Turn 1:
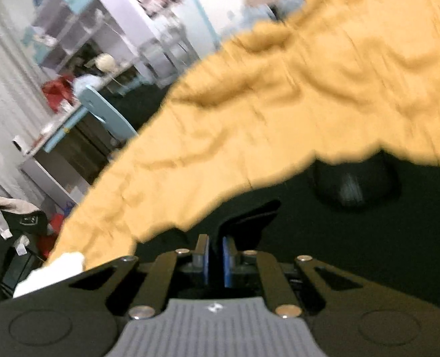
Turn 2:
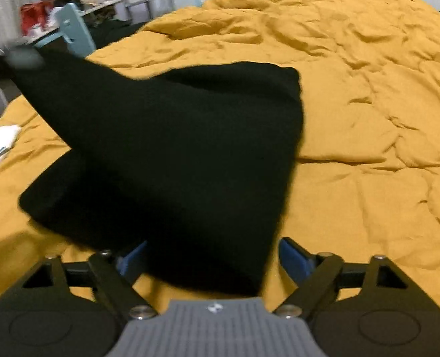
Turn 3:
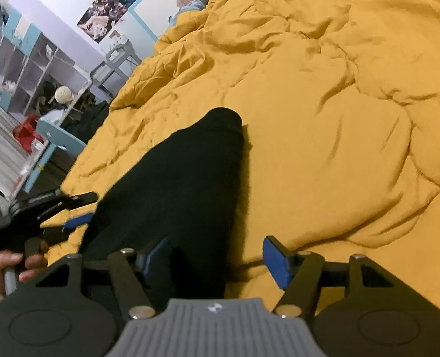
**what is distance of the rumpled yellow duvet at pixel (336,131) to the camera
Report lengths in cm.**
19.5 centimetres

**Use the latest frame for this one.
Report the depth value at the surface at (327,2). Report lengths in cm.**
30.2 centimetres

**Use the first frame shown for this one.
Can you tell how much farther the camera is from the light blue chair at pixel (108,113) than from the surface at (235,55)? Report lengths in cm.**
24.4 centimetres

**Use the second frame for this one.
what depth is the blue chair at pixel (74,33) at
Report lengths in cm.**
93.6 centimetres

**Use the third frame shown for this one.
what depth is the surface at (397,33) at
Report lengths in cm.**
18.6 centimetres

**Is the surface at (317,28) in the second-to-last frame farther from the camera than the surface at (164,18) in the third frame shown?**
No

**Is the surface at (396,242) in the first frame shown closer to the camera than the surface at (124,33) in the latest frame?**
Yes

